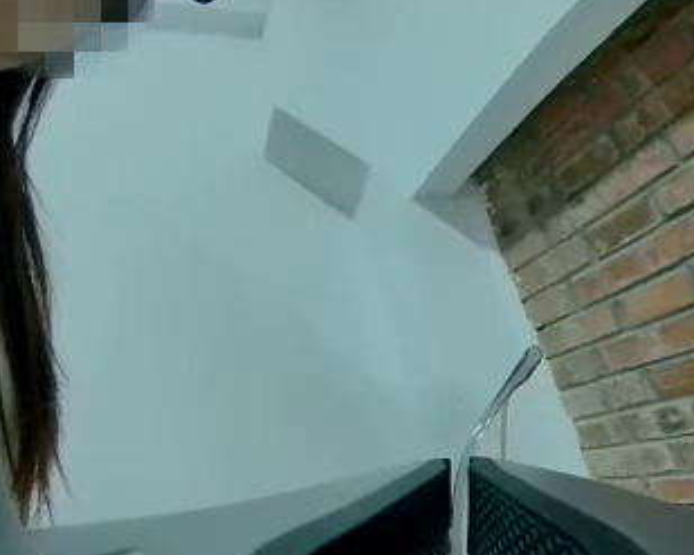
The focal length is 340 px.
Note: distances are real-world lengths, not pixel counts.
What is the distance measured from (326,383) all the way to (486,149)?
0.47 metres

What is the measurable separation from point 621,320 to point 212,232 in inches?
26.93

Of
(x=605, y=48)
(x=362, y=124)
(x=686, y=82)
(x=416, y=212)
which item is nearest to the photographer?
(x=686, y=82)

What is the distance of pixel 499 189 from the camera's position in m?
0.61

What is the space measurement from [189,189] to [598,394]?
80.8 cm

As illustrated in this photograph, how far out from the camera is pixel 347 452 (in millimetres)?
470

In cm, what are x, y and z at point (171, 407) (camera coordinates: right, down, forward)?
(-26.0, 17.9, 48.0)

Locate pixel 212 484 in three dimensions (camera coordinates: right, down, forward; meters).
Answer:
(-0.202, 0.276, 0.440)

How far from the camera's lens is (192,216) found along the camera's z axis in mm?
621

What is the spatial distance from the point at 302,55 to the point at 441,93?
0.54m

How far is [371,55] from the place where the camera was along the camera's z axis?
698 mm

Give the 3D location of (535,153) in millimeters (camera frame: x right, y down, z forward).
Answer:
(318, -227, 514)

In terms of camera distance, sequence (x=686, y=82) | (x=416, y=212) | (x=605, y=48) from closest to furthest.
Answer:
(x=686, y=82)
(x=605, y=48)
(x=416, y=212)

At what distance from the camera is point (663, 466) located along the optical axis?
12.05 inches

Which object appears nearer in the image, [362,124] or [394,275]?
[394,275]

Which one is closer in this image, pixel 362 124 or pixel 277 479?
pixel 277 479

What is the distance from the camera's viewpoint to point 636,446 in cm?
35.2

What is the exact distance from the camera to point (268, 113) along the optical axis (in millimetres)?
752

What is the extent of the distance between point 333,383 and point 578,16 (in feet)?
2.00

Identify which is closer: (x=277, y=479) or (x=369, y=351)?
(x=277, y=479)

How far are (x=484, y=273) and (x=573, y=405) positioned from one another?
299 millimetres

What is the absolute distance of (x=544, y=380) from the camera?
512mm

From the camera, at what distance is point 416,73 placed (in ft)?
1.83
